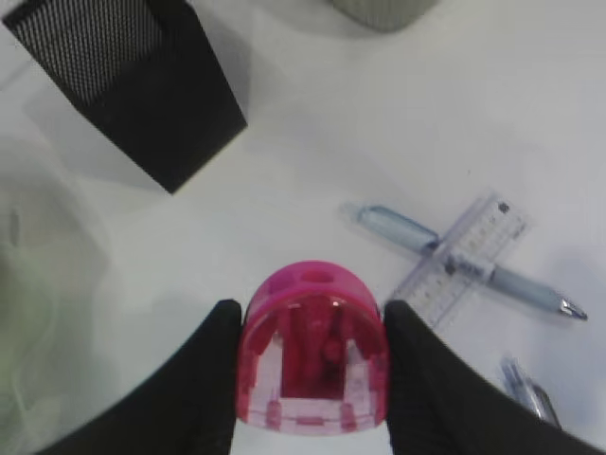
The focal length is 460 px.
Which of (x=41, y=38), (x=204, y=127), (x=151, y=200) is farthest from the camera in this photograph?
(x=151, y=200)

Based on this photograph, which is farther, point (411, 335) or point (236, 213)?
point (236, 213)

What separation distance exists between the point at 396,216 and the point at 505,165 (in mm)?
78

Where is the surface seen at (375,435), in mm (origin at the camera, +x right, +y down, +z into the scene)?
(39, 124, 259)

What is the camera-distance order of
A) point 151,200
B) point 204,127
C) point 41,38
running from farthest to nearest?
point 151,200 → point 204,127 → point 41,38

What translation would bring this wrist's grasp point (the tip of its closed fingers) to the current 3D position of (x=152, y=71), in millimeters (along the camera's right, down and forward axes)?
(-76, -100, 108)

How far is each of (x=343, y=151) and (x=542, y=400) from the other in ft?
0.600

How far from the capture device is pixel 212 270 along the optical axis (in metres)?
0.297

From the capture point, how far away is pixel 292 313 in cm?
10.0

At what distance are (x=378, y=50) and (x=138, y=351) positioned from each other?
25.5cm

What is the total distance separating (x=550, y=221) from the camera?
0.931ft

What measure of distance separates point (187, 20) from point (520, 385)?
254 millimetres

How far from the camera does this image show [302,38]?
34.0 centimetres

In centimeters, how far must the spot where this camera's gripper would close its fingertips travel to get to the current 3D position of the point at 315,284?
2.5

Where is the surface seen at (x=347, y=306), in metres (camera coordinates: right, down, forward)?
(0.009, 0.020, 0.099)

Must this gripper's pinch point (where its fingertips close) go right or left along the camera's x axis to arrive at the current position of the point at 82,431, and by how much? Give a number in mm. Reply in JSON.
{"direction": "left", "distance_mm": 34}

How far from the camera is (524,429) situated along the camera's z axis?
67 mm

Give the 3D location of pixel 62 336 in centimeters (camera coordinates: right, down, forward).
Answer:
(-15.0, 7.8, 29.2)

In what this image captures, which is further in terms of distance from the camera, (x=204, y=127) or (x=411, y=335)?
(x=204, y=127)

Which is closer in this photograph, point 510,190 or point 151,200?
point 510,190

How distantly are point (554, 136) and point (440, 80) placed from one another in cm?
8.1

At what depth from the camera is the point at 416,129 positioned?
0.310 m

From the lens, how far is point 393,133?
311 mm

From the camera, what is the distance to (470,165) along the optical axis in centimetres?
30.0

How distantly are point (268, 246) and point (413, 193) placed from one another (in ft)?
0.323

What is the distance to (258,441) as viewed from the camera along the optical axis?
0.870 feet

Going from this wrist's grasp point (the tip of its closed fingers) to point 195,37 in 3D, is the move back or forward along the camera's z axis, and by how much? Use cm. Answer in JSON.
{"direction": "forward", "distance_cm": 11.3}
